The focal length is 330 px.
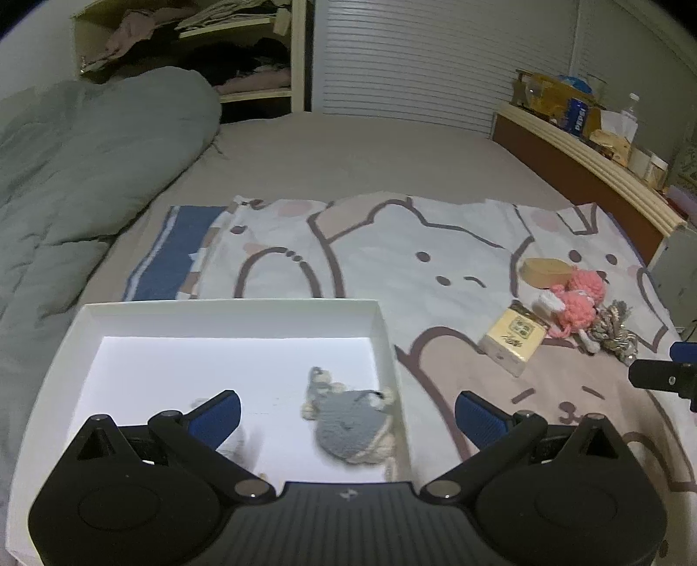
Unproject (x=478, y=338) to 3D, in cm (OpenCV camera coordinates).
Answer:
(13.8, 2.1, 32.5)

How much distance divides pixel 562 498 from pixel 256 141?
0.884 m

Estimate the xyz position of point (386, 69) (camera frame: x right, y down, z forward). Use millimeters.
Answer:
(120, -785, 798)

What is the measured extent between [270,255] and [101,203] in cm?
31.3

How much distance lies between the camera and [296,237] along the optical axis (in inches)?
16.78

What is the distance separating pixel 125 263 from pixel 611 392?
665mm

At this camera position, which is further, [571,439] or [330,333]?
[330,333]

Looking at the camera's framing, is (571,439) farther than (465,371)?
No

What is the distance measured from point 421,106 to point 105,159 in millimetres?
929

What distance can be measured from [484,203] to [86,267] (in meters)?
0.639

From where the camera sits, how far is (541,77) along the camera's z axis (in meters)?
0.620

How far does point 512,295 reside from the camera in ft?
1.215

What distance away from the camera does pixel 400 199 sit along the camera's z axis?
1.611 ft

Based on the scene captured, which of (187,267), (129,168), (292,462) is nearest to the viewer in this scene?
(292,462)

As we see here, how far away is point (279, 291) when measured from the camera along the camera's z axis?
14.22 inches

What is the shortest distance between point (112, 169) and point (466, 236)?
0.622 metres

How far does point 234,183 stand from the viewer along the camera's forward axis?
1.859 feet

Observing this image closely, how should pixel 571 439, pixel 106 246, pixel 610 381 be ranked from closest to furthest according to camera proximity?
1. pixel 571 439
2. pixel 610 381
3. pixel 106 246

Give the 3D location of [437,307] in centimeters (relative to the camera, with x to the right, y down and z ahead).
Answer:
(9.9, -1.2, 35.0)

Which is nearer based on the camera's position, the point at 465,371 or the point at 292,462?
the point at 292,462

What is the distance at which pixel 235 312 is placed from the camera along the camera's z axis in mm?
291

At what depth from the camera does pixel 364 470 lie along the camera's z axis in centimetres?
23.0

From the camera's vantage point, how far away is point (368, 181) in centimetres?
57.1
